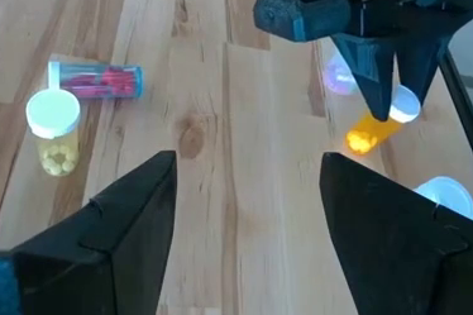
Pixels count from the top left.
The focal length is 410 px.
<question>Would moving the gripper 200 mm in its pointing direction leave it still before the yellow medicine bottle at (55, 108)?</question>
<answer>No.</answer>
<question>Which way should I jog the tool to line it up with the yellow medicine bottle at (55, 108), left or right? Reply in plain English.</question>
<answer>The yellow medicine bottle at (55, 108)? left.</answer>
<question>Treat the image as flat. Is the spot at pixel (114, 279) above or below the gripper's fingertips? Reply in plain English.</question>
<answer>In the image, the spot at pixel (114, 279) is below the gripper's fingertips.</answer>
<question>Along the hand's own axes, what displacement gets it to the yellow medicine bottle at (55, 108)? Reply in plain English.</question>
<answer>Move 97 mm left, 22 mm down and 105 mm forward.</answer>
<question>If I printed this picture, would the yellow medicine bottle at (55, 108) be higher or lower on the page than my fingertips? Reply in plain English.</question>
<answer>In the picture, the yellow medicine bottle at (55, 108) appears higher than the fingertips.</answer>
